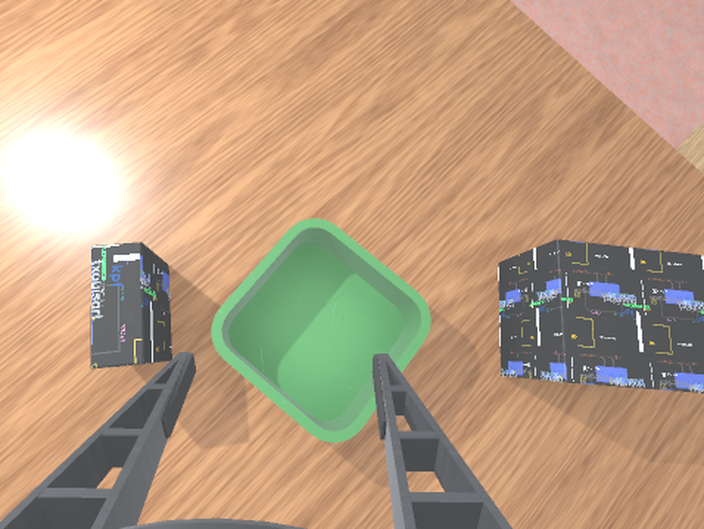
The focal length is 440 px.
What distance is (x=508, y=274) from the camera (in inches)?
14.88

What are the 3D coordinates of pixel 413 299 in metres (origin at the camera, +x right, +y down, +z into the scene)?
(0.044, 0.025, 0.326)

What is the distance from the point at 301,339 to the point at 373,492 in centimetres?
12.7

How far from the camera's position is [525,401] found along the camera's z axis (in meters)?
0.378

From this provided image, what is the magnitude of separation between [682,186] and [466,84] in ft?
0.771

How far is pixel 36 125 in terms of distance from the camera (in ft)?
1.147

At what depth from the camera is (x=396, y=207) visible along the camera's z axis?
392 millimetres

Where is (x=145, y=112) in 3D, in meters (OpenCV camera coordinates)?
(-0.183, -0.134, 0.369)

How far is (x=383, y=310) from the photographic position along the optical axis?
1.210 feet

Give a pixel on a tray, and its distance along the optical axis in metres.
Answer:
(320, 327), 0.357 metres

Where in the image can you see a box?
(128, 307)

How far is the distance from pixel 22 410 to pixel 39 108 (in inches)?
9.68

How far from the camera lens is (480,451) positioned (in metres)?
0.363

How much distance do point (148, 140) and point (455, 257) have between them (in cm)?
28.8

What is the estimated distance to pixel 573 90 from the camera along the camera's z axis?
451 mm

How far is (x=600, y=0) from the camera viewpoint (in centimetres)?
171.0
